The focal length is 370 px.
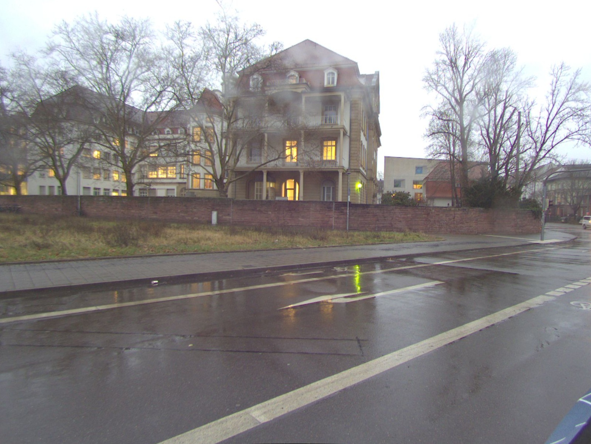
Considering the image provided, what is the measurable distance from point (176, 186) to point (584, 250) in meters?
68.8

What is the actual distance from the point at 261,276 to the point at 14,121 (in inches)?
1816

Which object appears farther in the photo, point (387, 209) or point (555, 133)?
point (555, 133)

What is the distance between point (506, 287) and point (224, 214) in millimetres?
27300

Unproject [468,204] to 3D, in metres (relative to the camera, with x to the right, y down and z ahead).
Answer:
(18.54, -1.80, 39.28)

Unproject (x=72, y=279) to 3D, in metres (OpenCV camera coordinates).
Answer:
(-4.61, 1.14, 7.64)

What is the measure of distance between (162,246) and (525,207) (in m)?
35.7

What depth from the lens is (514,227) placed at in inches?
1354

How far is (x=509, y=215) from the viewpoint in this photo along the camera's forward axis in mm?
33787

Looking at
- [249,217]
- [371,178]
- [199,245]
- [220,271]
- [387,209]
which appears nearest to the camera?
[220,271]

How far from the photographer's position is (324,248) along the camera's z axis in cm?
1491

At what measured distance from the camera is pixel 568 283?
28.9 feet

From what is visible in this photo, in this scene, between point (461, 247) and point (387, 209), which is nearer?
point (461, 247)

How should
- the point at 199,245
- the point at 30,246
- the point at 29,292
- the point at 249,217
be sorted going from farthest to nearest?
1. the point at 249,217
2. the point at 199,245
3. the point at 30,246
4. the point at 29,292

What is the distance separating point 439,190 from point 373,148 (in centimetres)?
2095

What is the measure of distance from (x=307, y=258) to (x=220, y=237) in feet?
18.3

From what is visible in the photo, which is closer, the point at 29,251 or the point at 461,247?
the point at 29,251

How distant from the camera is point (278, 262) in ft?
36.1

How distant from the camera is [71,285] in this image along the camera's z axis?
23.9ft

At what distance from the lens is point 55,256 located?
9.66 m

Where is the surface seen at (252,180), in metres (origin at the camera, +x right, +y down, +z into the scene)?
(-5.50, -5.14, 46.48)

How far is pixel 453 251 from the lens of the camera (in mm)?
17098

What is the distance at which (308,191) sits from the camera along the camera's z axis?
145 ft
